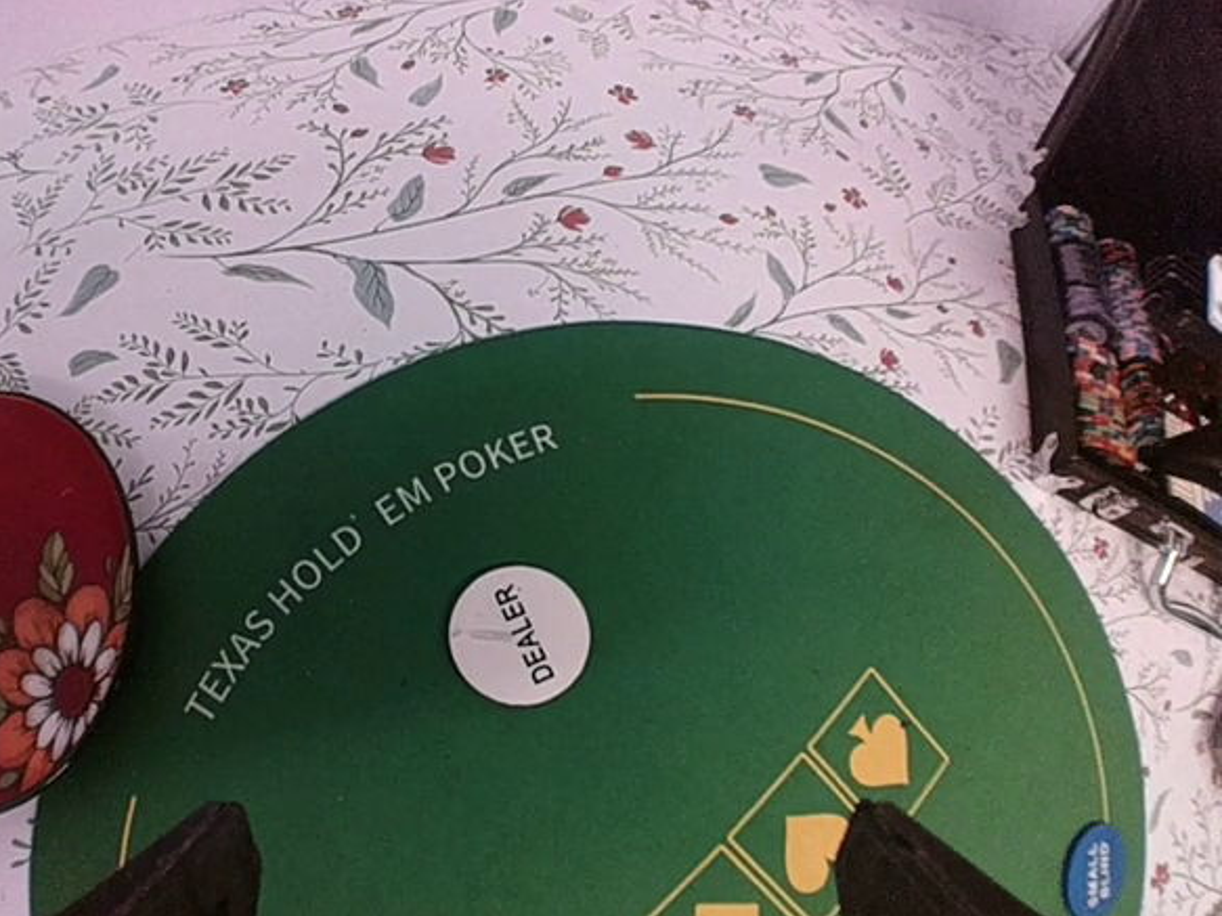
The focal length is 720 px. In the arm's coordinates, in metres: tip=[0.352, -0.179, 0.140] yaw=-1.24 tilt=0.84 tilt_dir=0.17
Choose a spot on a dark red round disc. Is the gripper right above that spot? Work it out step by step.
Dark red round disc: at (9, 556)
Where the gripper would land: (478, 802)
Gap right in the picture: about -0.176 m
Gap up in the picture: about 0.069 m
Picture right, in the arm's axes = (cos(yaw), sin(yaw)) = (cos(-1.24), sin(-1.24)) = (0.325, -0.946)
Picture up, in the arm's axes = (-sin(yaw), cos(yaw)) = (0.946, 0.325)
Move = gap right * picture right + gap up * picture up = -0.176 * (0.325, -0.946) + 0.069 * (0.946, 0.325) = (0.008, 0.189) m
Target = tip + move = (0.352, -0.179) + (0.008, 0.189) = (0.360, 0.010) m
Distance to move = sqrt(0.008^2 + 0.189^2) = 0.189 m
Lined up (within 0.02 m)? 0.189 >= 0.02, so no
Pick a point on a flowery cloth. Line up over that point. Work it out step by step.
Flowery cloth: at (177, 235)
Where the gripper would land: (478, 802)
Gap right in the picture: about -0.144 m
Gap up in the picture: about 0.222 m
Picture right, in the arm's axes = (cos(yaw), sin(yaw)) = (cos(-1.24), sin(-1.24)) = (0.325, -0.946)
Picture up, in the arm's axes = (-sin(yaw), cos(yaw)) = (0.946, 0.325)
Move = gap right * picture right + gap up * picture up = -0.144 * (0.325, -0.946) + 0.222 * (0.946, 0.325) = (0.163, 0.208) m
Target = tip + move = (0.352, -0.179) + (0.163, 0.208) = (0.515, 0.029) m
Distance to move = sqrt(0.163^2 + 0.208^2) = 0.264 m
Already lined up (within 0.02 m)? 0.264 >= 0.02, so no
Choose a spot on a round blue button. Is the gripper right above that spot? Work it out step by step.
Round blue button: at (1099, 856)
Where the gripper would land: (478, 802)
Gap right in the picture: about 0.281 m
Gap up in the picture: about -0.059 m
Picture right, in the arm's axes = (cos(yaw), sin(yaw)) = (cos(-1.24), sin(-1.24)) = (0.325, -0.946)
Picture up, in the arm's axes = (-sin(yaw), cos(yaw)) = (0.946, 0.325)
Move = gap right * picture right + gap up * picture up = 0.281 * (0.325, -0.946) + (-0.059) * (0.946, 0.325) = (0.036, -0.285) m
Target = tip + move = (0.352, -0.179) + (0.036, -0.285) = (0.388, -0.464) m
Distance to move = sqrt(0.036^2 + (-0.285)^2) = 0.287 m
Lined up (within 0.02 m)? 0.287 >= 0.02, so no
